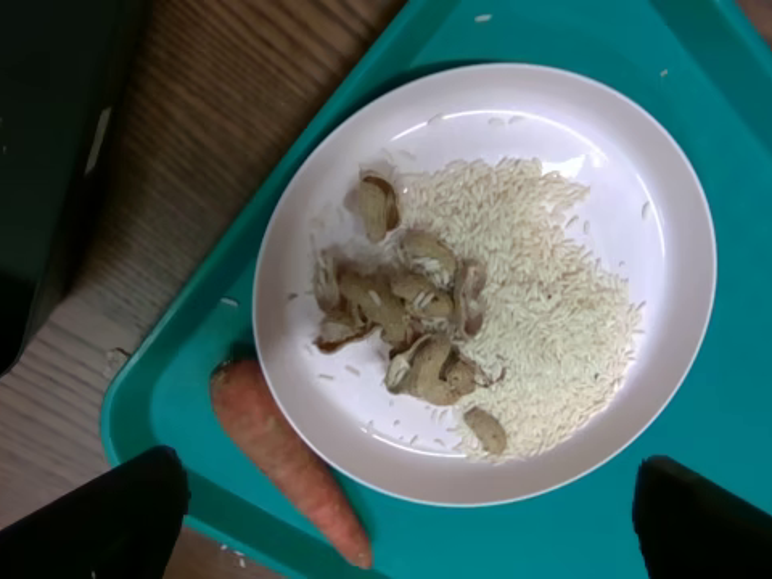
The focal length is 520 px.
Would a person carrying the white plate at (526, 111) over to the orange carrot have to move it toward the right or the left side of the photo? left
in the picture, is the white plate at (526, 111) down or up relative to the orange carrot? up
Is the 0.08 metres finger gap too small to fit the white plate at (526, 111)? (yes/no) Yes.
